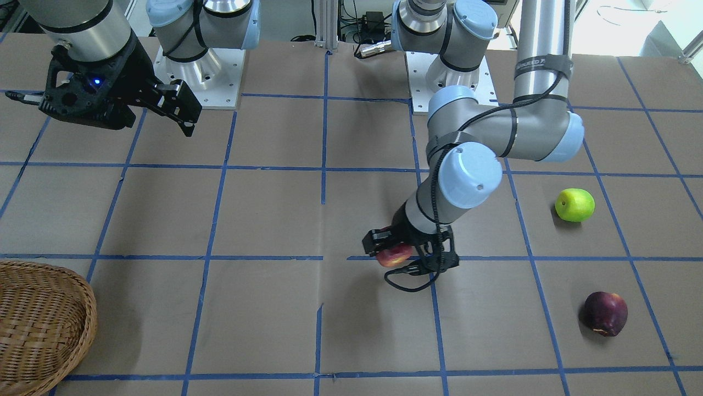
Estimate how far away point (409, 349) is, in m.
0.768
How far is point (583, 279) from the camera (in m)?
0.862
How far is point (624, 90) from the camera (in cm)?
116.3
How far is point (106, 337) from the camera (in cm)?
75.0
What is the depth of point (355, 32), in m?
2.217
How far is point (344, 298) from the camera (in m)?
0.811
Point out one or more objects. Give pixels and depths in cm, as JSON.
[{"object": "green apple", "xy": [574, 204], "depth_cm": 86.9}, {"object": "aluminium frame post", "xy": [327, 11], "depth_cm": 108.8}, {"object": "dark red apple", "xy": [606, 313], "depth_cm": 75.8}, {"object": "woven wicker basket", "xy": [48, 314], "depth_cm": 74.7}]
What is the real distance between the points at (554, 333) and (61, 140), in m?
1.262
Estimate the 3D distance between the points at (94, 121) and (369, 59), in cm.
89.2
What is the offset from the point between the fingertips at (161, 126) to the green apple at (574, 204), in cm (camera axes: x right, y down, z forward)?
79.2, 12.2, 29.0
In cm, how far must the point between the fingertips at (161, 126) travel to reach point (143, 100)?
9.2
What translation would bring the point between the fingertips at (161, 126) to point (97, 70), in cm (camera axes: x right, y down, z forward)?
1.2, -2.9, -16.3
